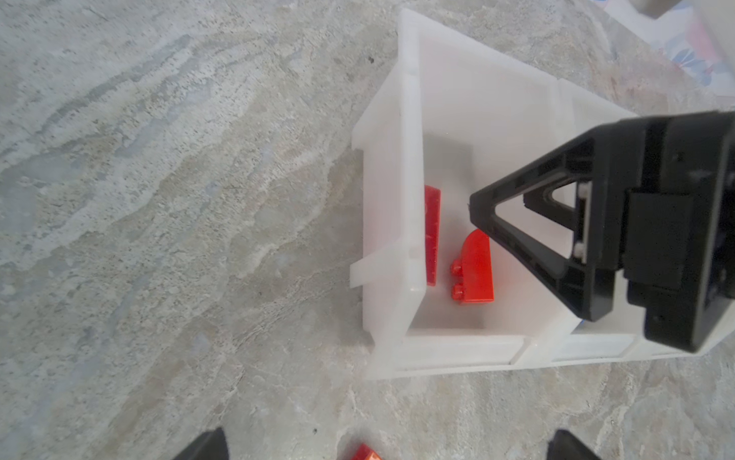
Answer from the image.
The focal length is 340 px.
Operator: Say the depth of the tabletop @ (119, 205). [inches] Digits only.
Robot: 7.2
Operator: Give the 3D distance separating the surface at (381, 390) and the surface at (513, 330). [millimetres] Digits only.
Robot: 96
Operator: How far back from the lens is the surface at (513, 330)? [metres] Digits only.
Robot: 0.221
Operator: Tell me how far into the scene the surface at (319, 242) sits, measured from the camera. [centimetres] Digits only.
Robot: 22.0
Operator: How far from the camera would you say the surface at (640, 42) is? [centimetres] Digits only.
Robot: 48.1
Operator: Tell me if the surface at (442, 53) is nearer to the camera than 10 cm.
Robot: no
